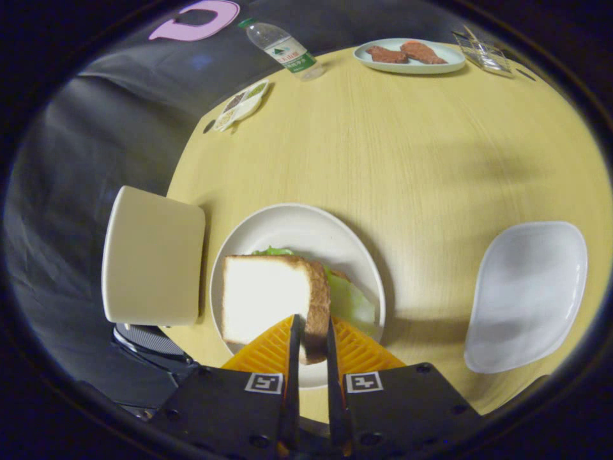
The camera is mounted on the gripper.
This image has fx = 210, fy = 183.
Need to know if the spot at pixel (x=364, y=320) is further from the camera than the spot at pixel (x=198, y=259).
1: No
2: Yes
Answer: 1
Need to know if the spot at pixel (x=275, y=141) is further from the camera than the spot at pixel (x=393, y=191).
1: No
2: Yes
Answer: 2
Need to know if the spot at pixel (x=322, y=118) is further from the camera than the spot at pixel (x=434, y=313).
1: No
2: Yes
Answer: 2
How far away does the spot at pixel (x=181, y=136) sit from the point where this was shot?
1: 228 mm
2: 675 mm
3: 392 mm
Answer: 2
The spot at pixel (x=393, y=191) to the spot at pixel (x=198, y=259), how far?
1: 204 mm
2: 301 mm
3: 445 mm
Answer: 2
